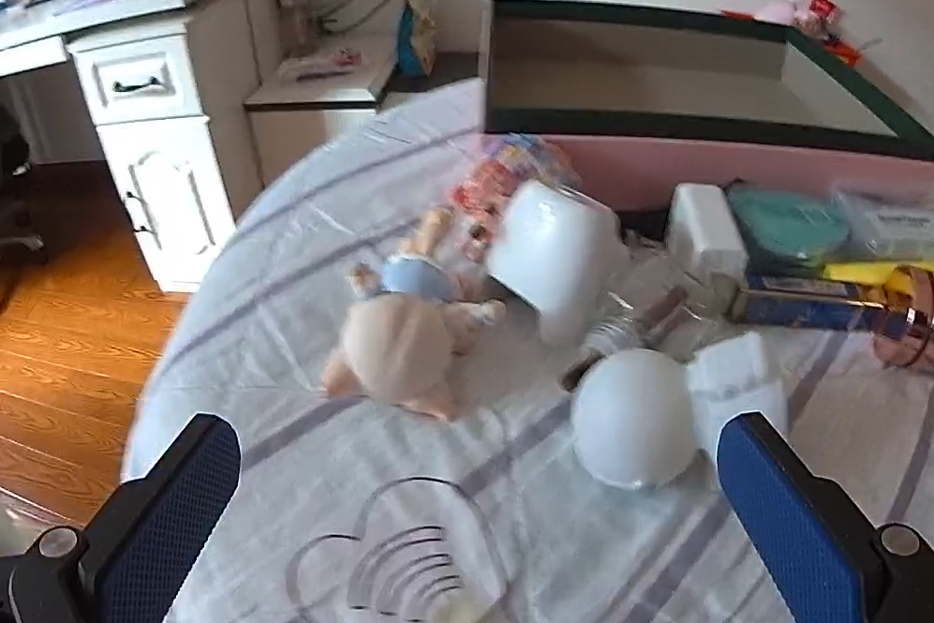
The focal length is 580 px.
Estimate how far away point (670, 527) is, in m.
0.16
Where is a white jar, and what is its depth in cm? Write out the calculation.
Location: (554, 259)
Endpoints: (498, 226), (608, 295)
Size in the image = √((608 − 498)² + (295 − 226)²) = 130 px
Physical size ≈ 5.3 cm
Depth = focal length × physical size ÷ size in the image = 580 × 5.3 ÷ 130 = 23.6 cm
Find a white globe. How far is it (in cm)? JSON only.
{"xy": [633, 419], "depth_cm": 16.0}
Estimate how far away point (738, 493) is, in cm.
9.5
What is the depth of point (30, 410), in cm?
99.5
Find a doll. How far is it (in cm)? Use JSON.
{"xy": [399, 334], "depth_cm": 19.1}
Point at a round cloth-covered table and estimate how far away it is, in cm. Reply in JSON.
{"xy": [451, 620], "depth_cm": 13.8}
